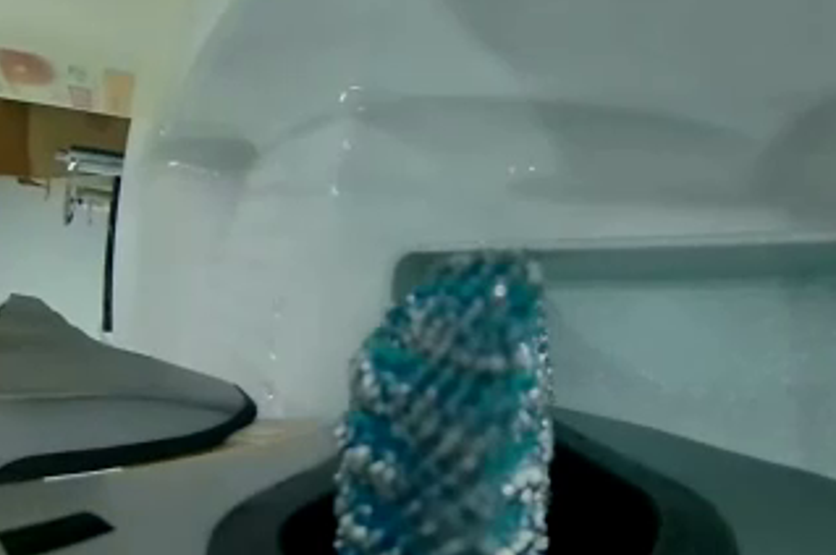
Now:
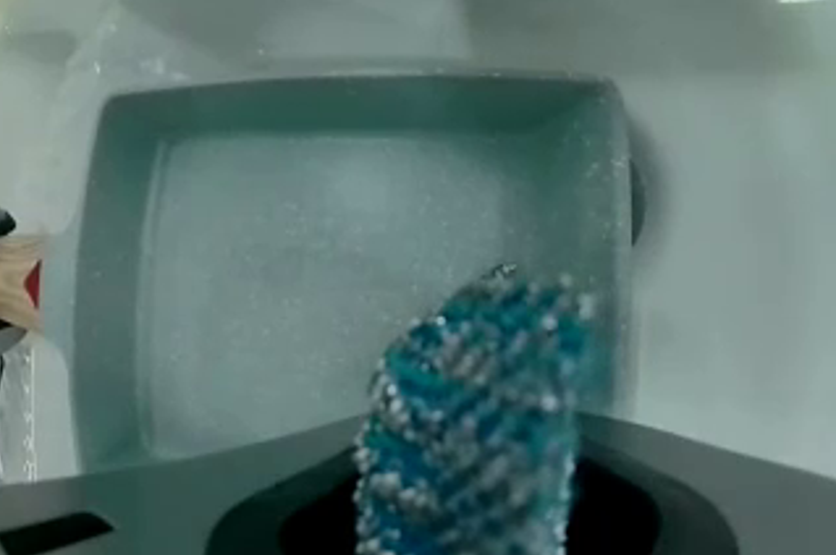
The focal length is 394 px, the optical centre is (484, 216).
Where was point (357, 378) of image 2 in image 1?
hidden
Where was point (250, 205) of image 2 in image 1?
[591, 370]
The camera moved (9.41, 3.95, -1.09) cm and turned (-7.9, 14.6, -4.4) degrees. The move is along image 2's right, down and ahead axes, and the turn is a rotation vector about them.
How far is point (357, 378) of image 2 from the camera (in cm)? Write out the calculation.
Match in image 1: hidden, so can't triangulate
Depth ≈ 13.9 cm
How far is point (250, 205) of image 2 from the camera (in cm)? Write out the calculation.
Match in image 1: (591, 370)
Lens distortion: too large to triangulate
Depth ≈ 14.7 cm
